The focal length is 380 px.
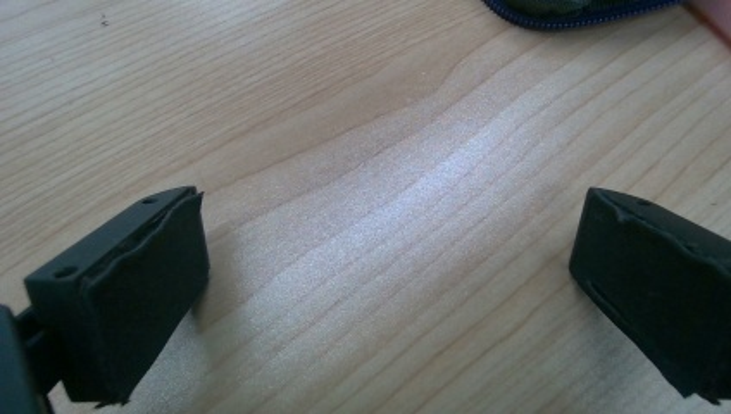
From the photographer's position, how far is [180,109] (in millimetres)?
115

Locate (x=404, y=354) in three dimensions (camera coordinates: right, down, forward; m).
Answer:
(0.009, 0.035, 0.089)

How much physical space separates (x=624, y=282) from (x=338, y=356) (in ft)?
0.207

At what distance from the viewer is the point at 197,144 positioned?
0.362 feet

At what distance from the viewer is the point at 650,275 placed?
0.217 ft

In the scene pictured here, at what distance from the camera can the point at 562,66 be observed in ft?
0.406

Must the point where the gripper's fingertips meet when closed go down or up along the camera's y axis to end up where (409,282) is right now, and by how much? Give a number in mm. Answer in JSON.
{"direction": "down", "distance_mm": 17}

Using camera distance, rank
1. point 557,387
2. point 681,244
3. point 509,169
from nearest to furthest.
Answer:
point 681,244 → point 557,387 → point 509,169

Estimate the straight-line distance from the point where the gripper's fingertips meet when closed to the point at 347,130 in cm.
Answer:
2.9

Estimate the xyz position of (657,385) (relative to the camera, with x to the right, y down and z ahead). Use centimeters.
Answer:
(6.9, 4.2, 8.8)

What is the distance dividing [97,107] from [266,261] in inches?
2.93

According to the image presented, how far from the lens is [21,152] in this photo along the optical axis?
108mm

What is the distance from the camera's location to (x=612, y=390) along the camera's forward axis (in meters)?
0.087

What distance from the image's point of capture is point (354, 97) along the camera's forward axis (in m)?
0.117

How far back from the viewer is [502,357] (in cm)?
8.9

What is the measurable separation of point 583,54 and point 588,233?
7.8cm

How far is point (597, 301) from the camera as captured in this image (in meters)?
0.083

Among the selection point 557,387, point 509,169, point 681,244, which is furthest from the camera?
point 509,169

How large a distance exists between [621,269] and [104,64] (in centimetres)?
15.5

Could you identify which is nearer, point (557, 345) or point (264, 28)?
point (557, 345)

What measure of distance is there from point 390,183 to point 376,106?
2.7cm

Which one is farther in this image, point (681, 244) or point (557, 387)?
point (557, 387)

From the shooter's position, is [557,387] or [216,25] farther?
[216,25]

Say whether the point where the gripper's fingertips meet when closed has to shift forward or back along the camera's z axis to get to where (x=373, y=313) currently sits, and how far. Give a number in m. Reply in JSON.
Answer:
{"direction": "back", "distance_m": 0.019}

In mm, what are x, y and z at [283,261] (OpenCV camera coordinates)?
(-21, 14, 97)

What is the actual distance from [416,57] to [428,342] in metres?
0.089

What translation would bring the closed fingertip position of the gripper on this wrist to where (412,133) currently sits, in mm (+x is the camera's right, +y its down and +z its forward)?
(4, -24, 1)
